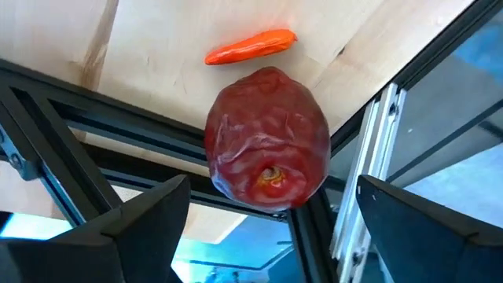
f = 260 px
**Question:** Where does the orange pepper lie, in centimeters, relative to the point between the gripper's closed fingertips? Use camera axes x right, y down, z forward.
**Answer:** -1.1, -8.0, 4.8

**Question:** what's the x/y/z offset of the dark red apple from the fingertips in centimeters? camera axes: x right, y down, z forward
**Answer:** -0.3, -2.2, 1.3

